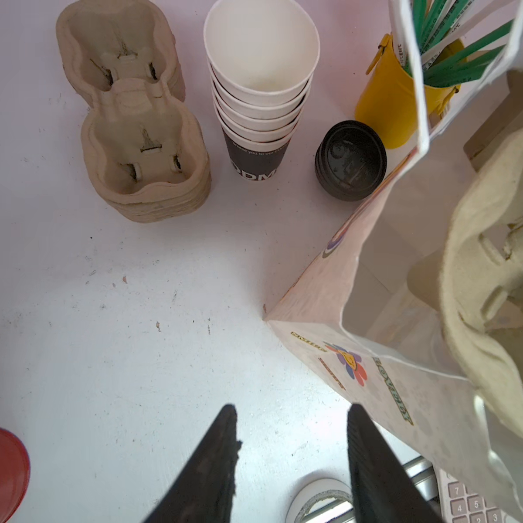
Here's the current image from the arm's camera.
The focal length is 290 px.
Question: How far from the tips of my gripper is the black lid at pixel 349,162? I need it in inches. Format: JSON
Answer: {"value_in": 13}

